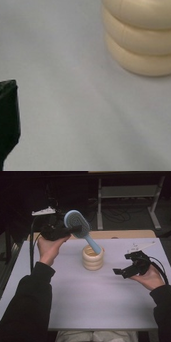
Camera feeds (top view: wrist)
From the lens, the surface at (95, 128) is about 23.1 centimeters away.
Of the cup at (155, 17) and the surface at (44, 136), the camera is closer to the cup at (155, 17).
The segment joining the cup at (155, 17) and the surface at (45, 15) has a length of 18.3 centimeters.
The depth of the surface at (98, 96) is 24.9 centimeters.
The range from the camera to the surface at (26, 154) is 23.1 centimeters.
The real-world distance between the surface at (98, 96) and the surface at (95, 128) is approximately 3.4 centimeters.
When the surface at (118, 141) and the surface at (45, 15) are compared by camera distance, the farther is the surface at (45, 15).
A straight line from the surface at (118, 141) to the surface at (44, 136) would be 6.7 centimeters long.
